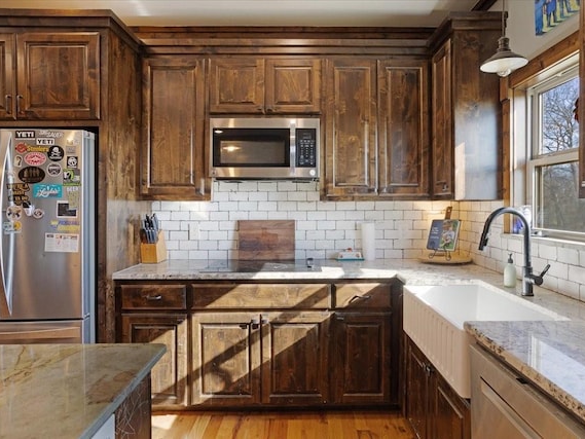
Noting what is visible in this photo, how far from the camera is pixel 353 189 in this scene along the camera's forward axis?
9.66 ft

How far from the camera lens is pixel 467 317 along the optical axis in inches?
88.5

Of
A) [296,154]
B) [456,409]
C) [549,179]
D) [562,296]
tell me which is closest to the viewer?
[456,409]

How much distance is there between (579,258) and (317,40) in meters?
2.08

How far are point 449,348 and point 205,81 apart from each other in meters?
2.31

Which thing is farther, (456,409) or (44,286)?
(44,286)

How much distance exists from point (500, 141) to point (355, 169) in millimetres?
933

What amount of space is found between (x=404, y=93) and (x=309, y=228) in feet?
3.98

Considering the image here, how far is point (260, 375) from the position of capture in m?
2.65

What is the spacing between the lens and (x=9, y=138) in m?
2.42

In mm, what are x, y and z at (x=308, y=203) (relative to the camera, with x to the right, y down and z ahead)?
(130, -128, 3275)

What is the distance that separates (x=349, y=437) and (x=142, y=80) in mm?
2677

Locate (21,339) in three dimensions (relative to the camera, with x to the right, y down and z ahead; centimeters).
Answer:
(-154, 68, 242)

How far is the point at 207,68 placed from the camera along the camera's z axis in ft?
9.63

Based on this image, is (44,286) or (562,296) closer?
(562,296)

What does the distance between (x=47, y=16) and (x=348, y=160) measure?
2062 mm

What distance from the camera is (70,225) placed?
2.44 metres

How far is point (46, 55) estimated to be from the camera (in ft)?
8.47

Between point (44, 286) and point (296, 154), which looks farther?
point (296, 154)

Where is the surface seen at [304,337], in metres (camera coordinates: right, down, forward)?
(0.08, 0.74, 2.64)

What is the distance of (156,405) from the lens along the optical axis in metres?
2.65

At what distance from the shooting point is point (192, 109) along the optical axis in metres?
2.95

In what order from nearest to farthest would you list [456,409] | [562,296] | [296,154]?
[456,409]
[562,296]
[296,154]
